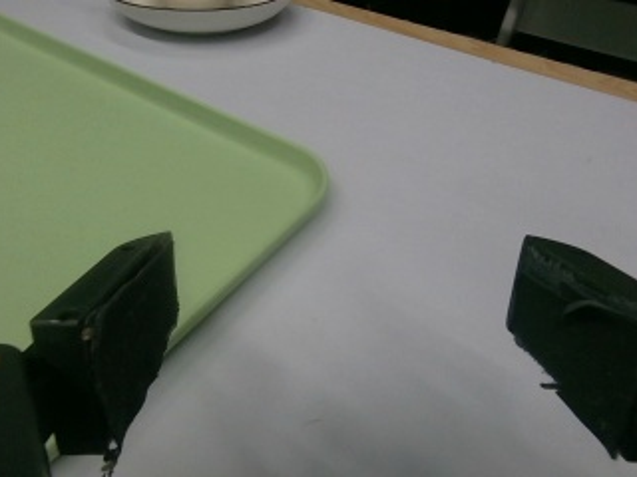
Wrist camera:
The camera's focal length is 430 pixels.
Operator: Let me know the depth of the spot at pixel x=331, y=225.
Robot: 22.6 centimeters
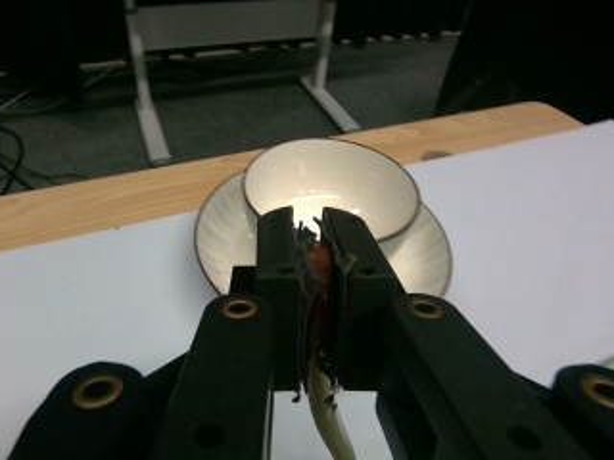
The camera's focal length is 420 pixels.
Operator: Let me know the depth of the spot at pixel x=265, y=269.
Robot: 8.1 centimeters
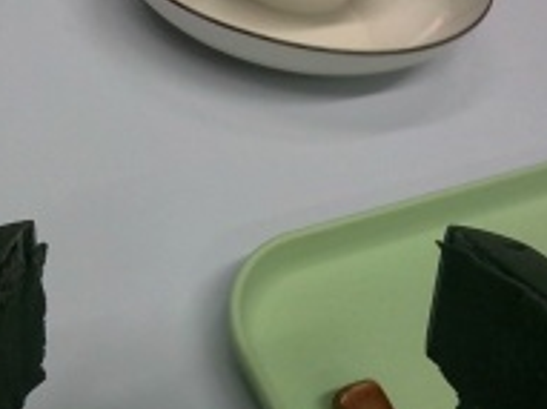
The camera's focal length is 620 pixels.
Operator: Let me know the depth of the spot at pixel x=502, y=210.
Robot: 24.3 centimeters
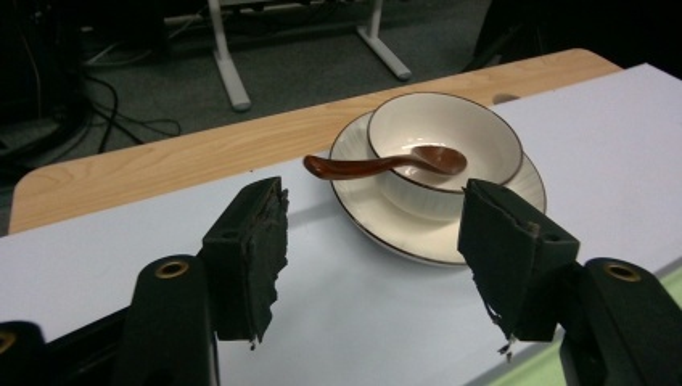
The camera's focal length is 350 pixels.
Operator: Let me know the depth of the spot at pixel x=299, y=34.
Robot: 178.5 centimeters
